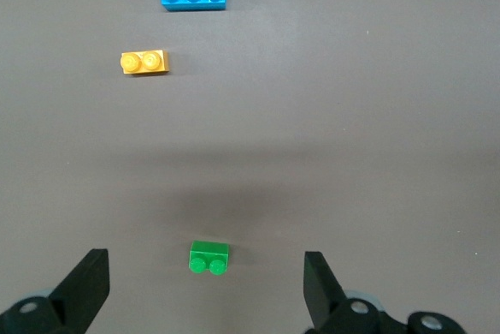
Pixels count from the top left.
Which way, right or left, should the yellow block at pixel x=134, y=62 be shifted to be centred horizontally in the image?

right

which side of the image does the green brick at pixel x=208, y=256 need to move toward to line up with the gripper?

right

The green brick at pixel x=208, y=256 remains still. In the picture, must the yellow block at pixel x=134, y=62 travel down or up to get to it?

down

